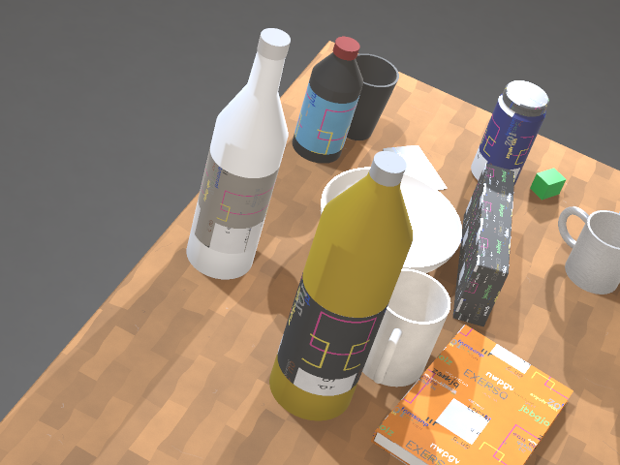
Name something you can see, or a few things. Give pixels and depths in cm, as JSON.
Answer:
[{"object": "block", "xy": [547, 183], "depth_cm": 168.7}, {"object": "bottle", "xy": [329, 104], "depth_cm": 159.1}]

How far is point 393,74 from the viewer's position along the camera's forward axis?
1.674 metres

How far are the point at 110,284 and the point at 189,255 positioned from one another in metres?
1.290

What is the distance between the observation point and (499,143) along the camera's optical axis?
1.645m

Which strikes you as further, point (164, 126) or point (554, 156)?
point (164, 126)

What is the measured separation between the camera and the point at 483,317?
149.3 centimetres

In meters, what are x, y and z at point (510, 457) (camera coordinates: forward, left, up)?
(1.344, -0.203, -0.229)

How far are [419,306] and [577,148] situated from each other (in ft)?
7.051

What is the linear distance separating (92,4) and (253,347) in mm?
2221

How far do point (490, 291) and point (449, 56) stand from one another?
7.410 ft

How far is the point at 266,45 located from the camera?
1284 millimetres

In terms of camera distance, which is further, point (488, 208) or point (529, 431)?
point (488, 208)

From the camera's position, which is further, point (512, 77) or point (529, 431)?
point (512, 77)

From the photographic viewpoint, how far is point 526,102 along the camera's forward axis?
161.0cm

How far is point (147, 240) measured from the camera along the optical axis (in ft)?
9.336

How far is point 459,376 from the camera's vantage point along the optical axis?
1.412m

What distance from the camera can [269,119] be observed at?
133.4 cm

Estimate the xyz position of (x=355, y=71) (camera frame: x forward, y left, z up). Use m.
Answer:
(1.583, -0.054, 0.193)
